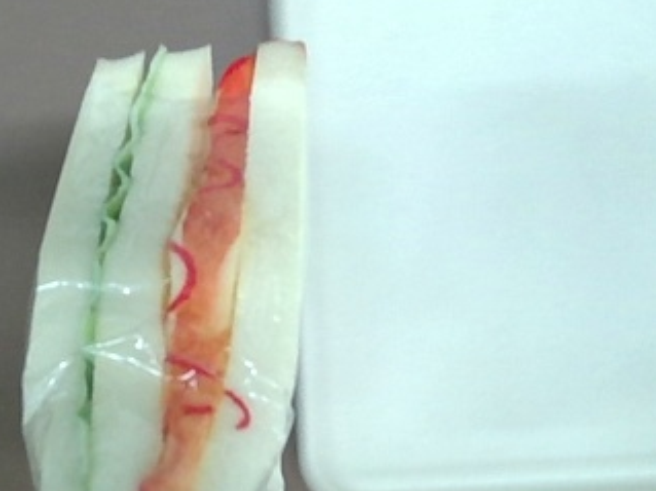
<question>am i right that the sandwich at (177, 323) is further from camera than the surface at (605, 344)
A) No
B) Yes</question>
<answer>A</answer>
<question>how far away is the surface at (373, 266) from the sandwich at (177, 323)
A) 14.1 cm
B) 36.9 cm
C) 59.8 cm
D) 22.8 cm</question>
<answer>D</answer>
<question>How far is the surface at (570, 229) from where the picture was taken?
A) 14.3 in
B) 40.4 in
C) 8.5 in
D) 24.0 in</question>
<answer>A</answer>
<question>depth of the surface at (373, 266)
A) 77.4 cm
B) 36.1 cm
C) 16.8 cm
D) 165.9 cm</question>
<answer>B</answer>
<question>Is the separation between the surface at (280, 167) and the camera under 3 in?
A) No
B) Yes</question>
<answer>A</answer>
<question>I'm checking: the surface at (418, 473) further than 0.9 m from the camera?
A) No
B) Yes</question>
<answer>A</answer>
